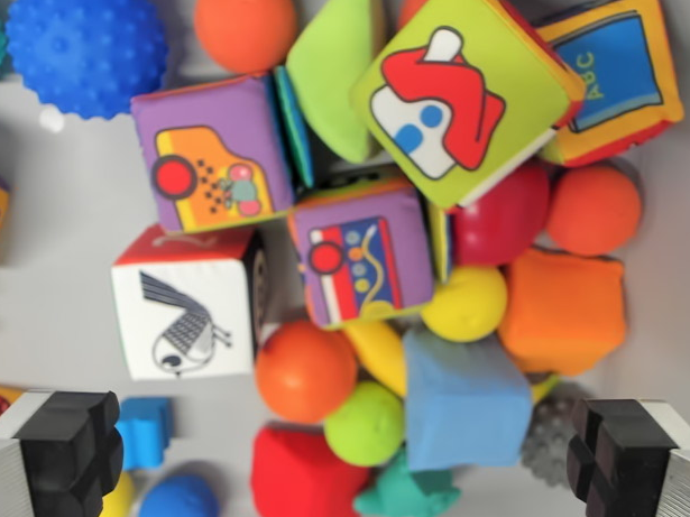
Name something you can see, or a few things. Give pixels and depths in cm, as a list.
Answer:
- blue spiky ball (85, 47): 29.7 cm
- red block (300, 477): 42.5 cm
- orange ball (306, 371): 37.6 cm
- small blue brick (146, 432): 41.8 cm
- light blue block (466, 399): 36.3 cm
- green ball (365, 423): 40.6 cm

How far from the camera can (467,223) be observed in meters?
0.35

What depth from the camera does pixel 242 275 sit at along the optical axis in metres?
0.34

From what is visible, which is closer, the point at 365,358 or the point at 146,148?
the point at 146,148

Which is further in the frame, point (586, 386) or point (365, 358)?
point (586, 386)

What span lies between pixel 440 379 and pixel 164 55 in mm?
259

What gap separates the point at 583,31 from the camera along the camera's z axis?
0.31 m

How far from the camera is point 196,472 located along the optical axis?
18.61 inches

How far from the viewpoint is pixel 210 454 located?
468mm

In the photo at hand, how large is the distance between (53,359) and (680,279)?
443 millimetres

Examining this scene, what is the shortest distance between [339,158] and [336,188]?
0.117 feet

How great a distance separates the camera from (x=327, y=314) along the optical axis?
0.35m

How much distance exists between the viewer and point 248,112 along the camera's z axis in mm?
308

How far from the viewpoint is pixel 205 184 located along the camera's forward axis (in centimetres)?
31.9

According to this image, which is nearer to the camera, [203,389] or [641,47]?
[641,47]

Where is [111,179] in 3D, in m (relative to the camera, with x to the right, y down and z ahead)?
(-0.160, -0.054, 0.395)

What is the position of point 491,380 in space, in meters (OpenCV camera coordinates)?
(0.097, 0.081, 0.376)

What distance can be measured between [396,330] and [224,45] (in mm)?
232
